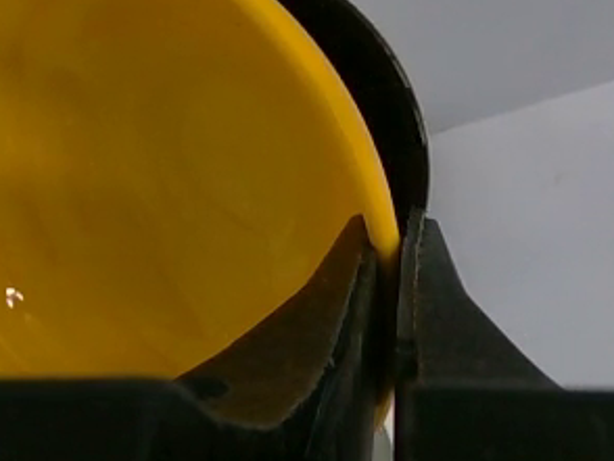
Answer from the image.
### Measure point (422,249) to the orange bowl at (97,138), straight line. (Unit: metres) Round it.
about 0.09 m

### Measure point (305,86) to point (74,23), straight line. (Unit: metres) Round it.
about 0.07 m

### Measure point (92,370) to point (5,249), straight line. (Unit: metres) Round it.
about 0.03 m

